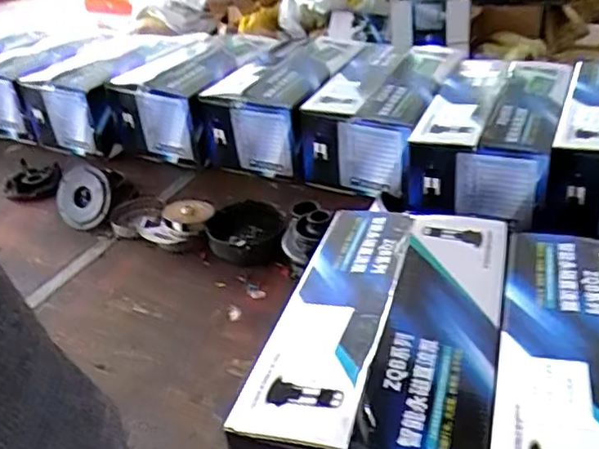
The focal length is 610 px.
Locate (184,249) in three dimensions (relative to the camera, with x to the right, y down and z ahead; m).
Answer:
(-0.205, 0.044, 1.093)

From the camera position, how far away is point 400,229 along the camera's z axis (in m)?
0.810

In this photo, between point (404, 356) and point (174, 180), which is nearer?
point (404, 356)

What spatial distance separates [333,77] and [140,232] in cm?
47.8

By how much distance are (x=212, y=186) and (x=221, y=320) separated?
41.7cm

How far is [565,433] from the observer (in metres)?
0.517

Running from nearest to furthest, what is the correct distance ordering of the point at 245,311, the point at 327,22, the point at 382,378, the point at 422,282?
1. the point at 382,378
2. the point at 422,282
3. the point at 245,311
4. the point at 327,22

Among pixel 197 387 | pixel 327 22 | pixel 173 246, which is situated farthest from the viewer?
pixel 327 22

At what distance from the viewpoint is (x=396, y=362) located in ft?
1.946

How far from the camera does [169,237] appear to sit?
1.082 meters

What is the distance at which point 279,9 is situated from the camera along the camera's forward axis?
2.687 metres

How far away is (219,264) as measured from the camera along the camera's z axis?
1.060 meters

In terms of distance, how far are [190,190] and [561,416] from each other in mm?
936

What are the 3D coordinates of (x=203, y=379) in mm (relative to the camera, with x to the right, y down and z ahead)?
(-133, 214, 846)

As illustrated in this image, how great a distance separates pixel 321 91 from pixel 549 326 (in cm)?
69.4

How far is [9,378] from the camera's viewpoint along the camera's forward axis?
0.265 metres

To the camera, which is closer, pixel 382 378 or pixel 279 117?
pixel 382 378

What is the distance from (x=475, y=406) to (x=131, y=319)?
0.609 m

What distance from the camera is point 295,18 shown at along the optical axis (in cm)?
261.0

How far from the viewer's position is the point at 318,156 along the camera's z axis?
1197 mm

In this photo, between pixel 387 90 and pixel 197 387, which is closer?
pixel 197 387

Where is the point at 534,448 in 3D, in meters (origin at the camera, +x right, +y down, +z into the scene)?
(0.198, 0.190, 0.508)

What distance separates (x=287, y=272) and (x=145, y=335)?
0.246 m
